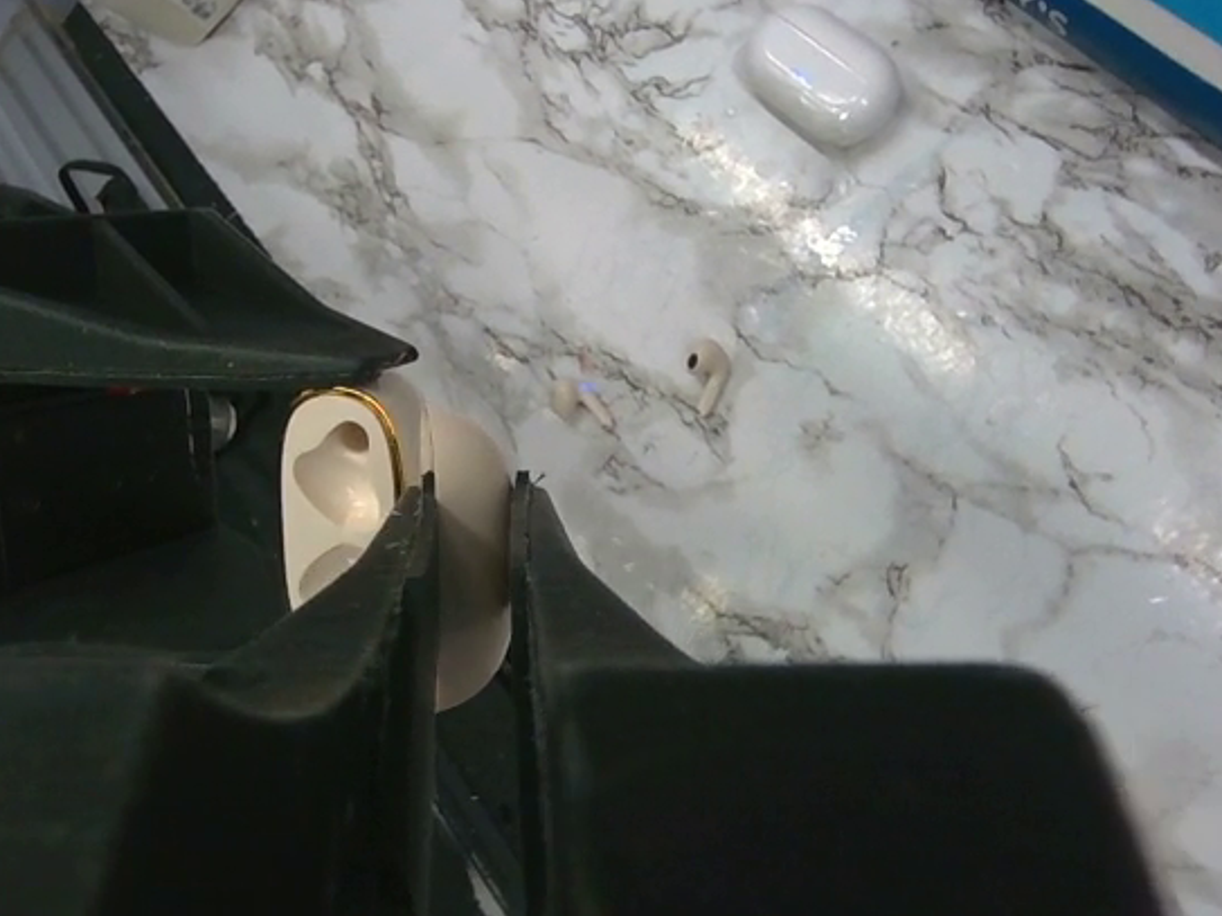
Operator: What's the depth of the cream charging case at [813, 68] in this frame in millimetres?
Robot: 344
Operator: Give an estimate of the overall length of the cream charging case at [813, 68]. I need it in millimetres.
Robot: 65
